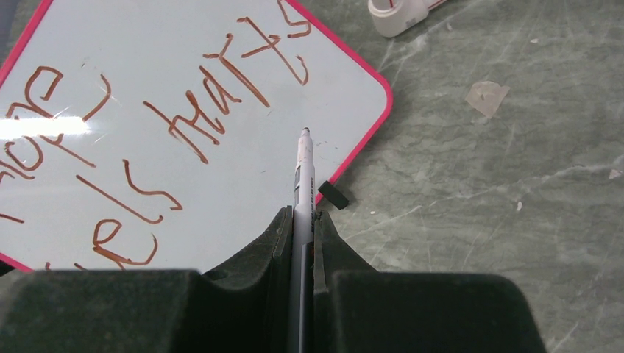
how far point [289, 19] from point [101, 43]
A: 29.6 inches B: 6.2 inches C: 13.5 inches

B

Looking at this photo, what's the depth of point [380, 71]?
A: 7.1 inches B: 25.0 inches C: 13.3 inches D: 3.8 inches

C

Please tell me the depth of point [101, 43] as seen from the camera.
A: 10.3 inches B: 6.6 inches

A

How far away does point [155, 235] sit from the point where this was shot?
A: 12.0 inches B: 18.1 inches

A

distance from point [37, 118] to point [380, 71]?
A: 12.6 inches B: 26.8 inches

A

